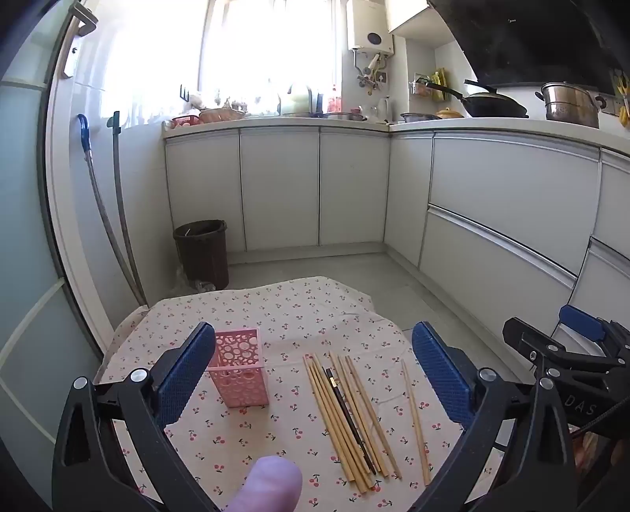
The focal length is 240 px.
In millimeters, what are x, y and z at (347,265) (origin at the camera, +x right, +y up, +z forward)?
(181, -48, 1355)

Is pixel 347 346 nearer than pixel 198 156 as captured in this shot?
Yes

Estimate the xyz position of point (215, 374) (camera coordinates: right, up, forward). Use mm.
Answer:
(-128, -151, 268)

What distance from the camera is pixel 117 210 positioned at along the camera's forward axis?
1.999 ft

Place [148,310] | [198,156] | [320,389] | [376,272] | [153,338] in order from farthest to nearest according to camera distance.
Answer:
[376,272] > [198,156] > [148,310] > [153,338] > [320,389]

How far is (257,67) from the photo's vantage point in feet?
4.628

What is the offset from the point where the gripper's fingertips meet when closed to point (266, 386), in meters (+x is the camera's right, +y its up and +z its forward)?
(-0.073, -0.161, 0.194)

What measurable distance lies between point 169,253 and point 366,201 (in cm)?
110.1

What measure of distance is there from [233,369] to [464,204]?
888 millimetres

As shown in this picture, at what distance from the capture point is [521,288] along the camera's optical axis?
535 mm

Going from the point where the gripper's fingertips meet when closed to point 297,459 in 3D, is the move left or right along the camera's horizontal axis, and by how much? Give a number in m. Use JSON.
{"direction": "left", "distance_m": 0.022}

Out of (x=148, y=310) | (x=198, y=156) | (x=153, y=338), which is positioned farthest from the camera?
(x=198, y=156)

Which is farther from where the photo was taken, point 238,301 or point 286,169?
point 286,169

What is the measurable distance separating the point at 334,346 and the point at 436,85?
1.059 meters

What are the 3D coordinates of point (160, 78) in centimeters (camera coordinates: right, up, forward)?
(-76.4, 88.1, 76.8)

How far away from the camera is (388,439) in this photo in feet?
0.830

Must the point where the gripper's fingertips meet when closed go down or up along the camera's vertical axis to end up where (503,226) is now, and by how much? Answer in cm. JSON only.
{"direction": "up", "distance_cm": 13.2}

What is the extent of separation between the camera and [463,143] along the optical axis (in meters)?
0.703

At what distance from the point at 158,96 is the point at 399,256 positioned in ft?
5.173

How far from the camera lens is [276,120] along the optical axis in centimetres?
105.0

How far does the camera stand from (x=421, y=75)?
1.173 m

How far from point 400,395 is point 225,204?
1.153m

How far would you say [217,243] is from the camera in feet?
3.285

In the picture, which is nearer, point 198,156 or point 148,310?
point 148,310

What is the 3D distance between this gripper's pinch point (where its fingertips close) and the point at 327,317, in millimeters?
389

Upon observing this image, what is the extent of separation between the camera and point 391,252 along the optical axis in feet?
4.768

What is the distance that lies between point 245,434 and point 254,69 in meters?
2.078
